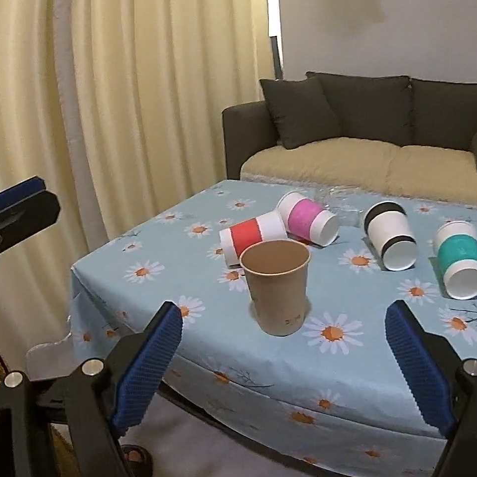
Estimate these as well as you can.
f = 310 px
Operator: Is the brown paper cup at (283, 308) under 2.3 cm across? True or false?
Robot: false
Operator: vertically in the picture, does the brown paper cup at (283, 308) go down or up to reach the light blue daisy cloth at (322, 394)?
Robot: down
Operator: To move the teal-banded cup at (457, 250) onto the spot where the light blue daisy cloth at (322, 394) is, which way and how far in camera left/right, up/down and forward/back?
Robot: 18.6 cm to the left; 13.3 cm down; 8.0 cm back
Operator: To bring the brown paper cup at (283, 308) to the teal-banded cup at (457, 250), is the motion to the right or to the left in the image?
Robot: right
